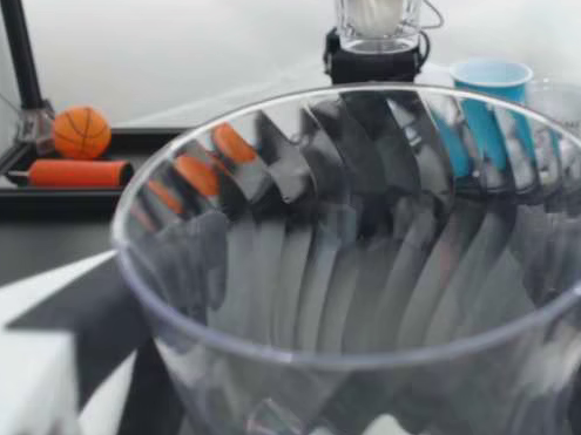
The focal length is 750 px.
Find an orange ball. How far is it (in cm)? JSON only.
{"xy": [80, 131], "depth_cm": 88.5}
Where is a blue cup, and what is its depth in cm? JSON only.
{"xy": [491, 77], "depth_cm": 85.4}
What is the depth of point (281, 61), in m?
1.074
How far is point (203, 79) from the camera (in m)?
1.037
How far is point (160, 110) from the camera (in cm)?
103.1
